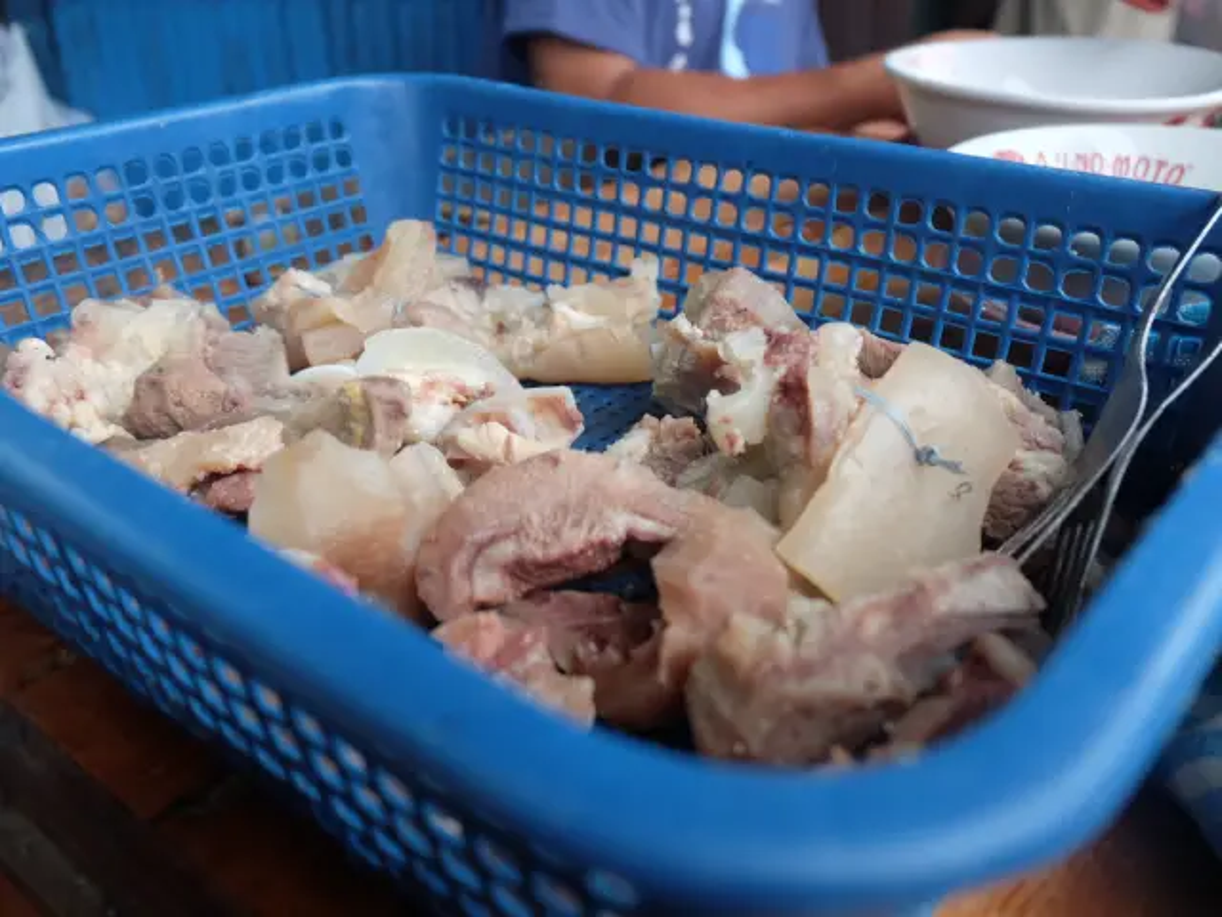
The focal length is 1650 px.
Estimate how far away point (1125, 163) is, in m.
0.556
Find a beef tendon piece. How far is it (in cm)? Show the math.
Pixel: (844, 661)
Edge pixels: (692, 726), (1028, 585)
Size in pixels = sqrt((1028 - 692)^2 + (726 - 585)^2) = 364 px
Actual size ≈ 7.8 cm
Distance from the camera = focal length * actual size / size in pixels = 1650 * 7.8 / 364 = 35.4 cm
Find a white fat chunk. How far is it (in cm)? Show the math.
Pixel: (902, 491)
Edge pixels: (823, 593), (982, 375)
Size in pixels = sqrt((982 - 823)^2 + (593 - 375)^2) = 270 px
Actual size ≈ 6.7 cm
Distance from the camera = focal length * actual size / size in pixels = 1650 * 6.7 / 270 = 40.9 cm
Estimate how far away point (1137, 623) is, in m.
0.280
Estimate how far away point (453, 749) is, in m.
0.265
